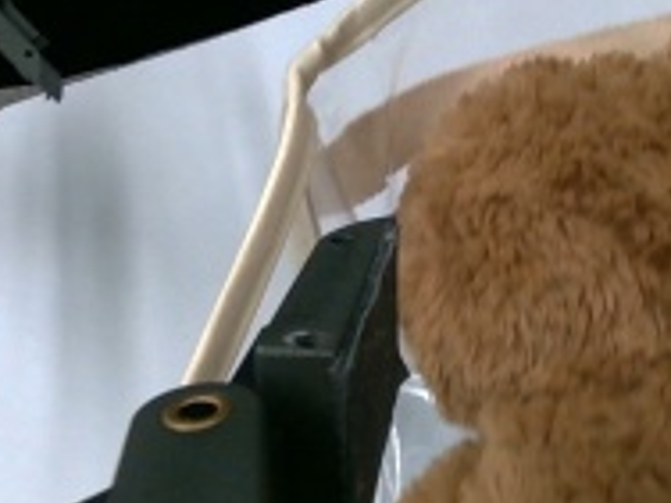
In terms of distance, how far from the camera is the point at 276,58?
1.689 feet

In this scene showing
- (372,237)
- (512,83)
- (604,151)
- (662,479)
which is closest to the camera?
(372,237)

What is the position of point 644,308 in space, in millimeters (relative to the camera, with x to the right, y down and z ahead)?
(71, 13, 169)

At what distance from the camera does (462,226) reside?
19.5 centimetres

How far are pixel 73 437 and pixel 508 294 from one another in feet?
0.934

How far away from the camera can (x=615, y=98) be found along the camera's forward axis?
0.622ft

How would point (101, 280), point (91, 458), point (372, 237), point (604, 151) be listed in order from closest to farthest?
point (372, 237)
point (604, 151)
point (91, 458)
point (101, 280)

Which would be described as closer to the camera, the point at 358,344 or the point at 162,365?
the point at 358,344

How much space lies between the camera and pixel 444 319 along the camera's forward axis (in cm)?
20.1

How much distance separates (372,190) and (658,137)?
0.094 metres

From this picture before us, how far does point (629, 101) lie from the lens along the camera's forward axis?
0.188 metres

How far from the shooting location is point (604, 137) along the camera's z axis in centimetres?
18.1

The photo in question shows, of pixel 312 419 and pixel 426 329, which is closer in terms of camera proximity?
pixel 312 419

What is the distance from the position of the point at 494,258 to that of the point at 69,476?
280mm

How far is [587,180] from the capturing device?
0.176 metres

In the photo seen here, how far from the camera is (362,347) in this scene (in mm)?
79

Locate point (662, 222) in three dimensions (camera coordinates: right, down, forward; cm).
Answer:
(7.5, -0.6, 16.8)

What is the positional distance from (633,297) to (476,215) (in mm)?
44

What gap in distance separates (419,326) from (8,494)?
27.0 cm

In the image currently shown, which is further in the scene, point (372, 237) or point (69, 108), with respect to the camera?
point (69, 108)

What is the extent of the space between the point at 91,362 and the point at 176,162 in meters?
0.130

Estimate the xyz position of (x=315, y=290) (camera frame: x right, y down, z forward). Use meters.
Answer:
(-0.002, 0.004, 0.086)

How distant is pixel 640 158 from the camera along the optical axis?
6.97 inches
